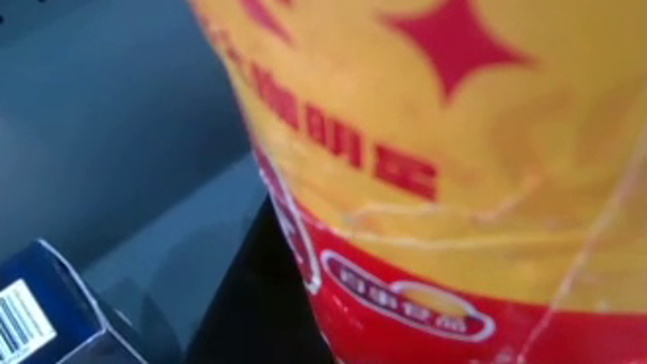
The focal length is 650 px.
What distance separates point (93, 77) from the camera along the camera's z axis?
409 millimetres

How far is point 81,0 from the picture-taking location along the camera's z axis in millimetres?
441

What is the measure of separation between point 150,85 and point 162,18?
0.058 meters

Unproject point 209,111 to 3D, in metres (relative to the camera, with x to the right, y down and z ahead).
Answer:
(-0.067, -0.043, 0.397)

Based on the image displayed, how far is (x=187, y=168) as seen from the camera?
37.9cm

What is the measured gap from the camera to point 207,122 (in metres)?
0.393

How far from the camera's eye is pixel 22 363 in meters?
0.180

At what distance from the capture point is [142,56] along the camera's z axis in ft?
1.364

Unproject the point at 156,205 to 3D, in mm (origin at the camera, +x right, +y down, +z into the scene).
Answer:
(-88, 12, 366)

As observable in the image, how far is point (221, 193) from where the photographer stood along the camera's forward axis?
1.225 feet

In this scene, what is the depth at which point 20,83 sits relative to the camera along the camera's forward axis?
40.9cm

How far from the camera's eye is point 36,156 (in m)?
0.381

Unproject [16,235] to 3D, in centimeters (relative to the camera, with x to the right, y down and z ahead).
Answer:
(-15.4, 2.6, 35.5)
